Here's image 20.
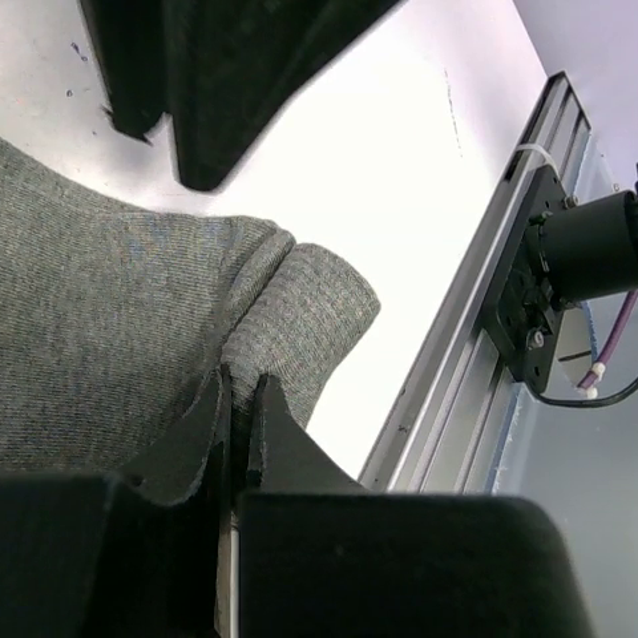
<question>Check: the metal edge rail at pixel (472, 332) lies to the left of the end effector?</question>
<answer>No</answer>
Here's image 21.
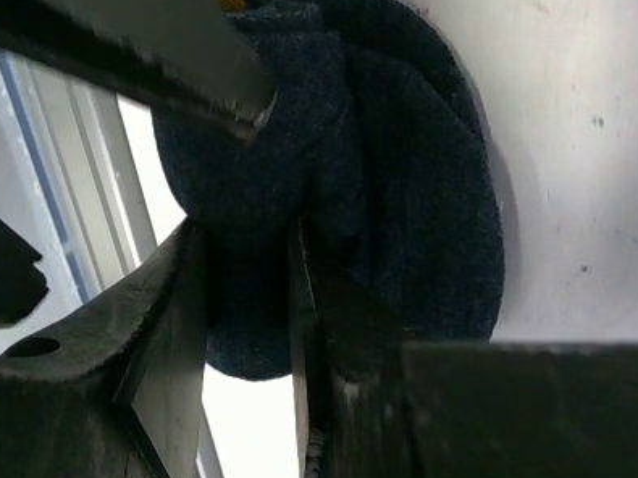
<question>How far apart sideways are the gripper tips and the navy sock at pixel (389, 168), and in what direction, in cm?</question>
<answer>Right by 3 cm</answer>
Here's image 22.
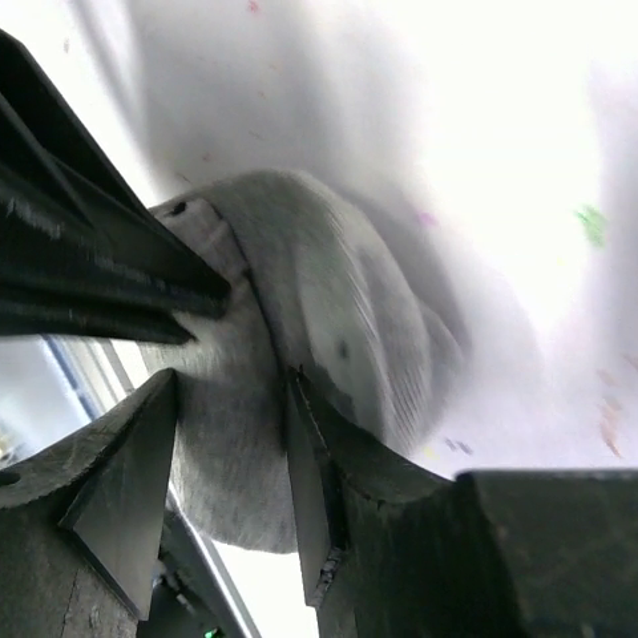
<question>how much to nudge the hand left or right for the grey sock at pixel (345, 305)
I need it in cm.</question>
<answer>Right by 3 cm</answer>
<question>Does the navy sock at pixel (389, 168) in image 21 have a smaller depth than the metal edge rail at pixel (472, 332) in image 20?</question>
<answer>Yes</answer>
